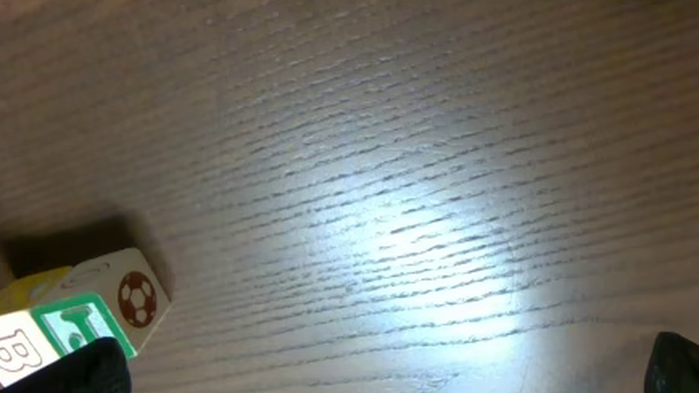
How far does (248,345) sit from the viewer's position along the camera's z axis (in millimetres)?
221

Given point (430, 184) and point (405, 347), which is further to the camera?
point (405, 347)

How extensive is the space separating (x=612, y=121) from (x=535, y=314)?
8.0 centimetres

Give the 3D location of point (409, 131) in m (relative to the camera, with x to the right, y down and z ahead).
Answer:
(0.021, -0.022, 0.175)

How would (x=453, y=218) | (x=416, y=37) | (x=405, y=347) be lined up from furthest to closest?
(x=405, y=347)
(x=453, y=218)
(x=416, y=37)

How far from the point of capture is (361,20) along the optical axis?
16.3cm

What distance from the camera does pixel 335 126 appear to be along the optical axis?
6.99 inches

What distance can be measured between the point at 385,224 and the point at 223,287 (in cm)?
7.1

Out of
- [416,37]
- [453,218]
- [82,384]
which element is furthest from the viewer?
[453,218]

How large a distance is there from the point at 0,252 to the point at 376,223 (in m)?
0.151

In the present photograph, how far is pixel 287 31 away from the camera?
0.167 meters

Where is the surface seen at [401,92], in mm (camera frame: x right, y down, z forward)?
(17, -34, 170)

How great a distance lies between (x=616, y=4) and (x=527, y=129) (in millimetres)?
46

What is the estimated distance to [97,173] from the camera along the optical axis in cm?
19.5

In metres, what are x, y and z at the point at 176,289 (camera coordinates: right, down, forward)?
(-0.069, 0.037, 0.213)

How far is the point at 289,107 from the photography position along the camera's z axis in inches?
6.96

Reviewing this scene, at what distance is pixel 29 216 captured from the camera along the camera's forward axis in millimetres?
206

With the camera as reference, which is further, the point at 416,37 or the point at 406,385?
the point at 406,385

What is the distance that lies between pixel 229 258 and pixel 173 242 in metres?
0.022

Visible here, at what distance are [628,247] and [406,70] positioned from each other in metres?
0.103

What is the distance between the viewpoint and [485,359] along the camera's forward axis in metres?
0.211

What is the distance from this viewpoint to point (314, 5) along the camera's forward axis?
0.534 feet

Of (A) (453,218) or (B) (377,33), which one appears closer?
(B) (377,33)
